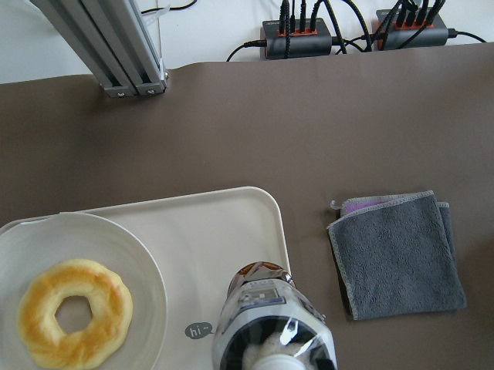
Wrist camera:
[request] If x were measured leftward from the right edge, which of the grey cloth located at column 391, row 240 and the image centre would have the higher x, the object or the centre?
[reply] the centre
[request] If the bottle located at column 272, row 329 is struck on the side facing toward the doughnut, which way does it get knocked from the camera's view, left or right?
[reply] right
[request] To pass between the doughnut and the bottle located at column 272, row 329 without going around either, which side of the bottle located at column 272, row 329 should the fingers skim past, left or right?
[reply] left
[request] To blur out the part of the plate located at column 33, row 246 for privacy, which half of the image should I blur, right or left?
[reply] left
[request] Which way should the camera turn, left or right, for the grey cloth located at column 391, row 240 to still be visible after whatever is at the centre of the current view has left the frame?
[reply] right
